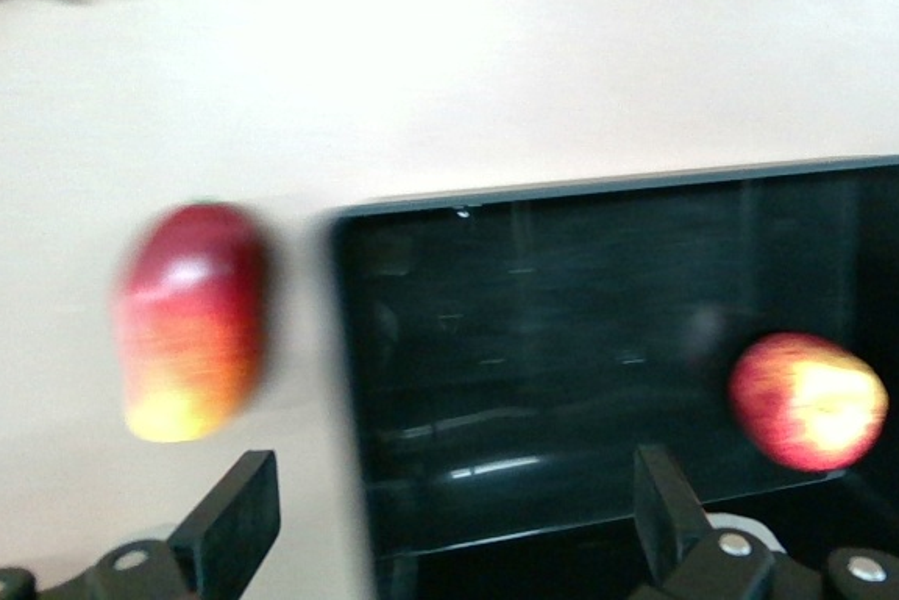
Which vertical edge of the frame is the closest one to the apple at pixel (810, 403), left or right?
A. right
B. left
A. right
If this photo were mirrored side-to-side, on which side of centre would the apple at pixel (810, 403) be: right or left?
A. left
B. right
A. left
